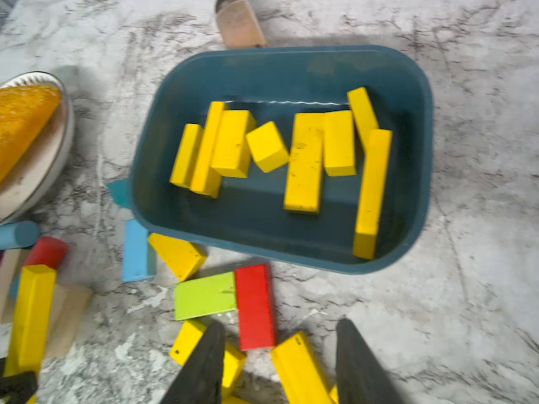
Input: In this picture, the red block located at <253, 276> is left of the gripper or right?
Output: Easy: left.
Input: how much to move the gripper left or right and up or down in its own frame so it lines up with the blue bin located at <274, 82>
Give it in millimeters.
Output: To center the blue bin located at <274, 82> on the tool axis, the gripper moves 7 millimeters left and 29 millimeters up.
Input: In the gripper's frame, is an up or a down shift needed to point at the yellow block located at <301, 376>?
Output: For pointing at the yellow block located at <301, 376>, the required vertical shift in gripper coordinates is down.
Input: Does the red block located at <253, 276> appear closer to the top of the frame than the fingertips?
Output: Yes.
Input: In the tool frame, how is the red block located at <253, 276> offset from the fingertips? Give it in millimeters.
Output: In the gripper frame, the offset from the fingertips to the red block located at <253, 276> is 24 millimeters left, 104 millimeters down and 130 millimeters forward.
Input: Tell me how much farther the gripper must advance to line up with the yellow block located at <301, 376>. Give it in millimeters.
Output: Approximately 75 millimeters.
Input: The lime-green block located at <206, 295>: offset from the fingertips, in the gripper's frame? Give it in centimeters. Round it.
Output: Move 7 centimeters left, 12 centimeters down and 13 centimeters forward.
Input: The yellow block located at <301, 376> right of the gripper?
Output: yes
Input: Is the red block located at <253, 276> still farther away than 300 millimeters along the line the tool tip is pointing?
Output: no
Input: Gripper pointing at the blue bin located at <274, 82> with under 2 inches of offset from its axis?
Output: yes
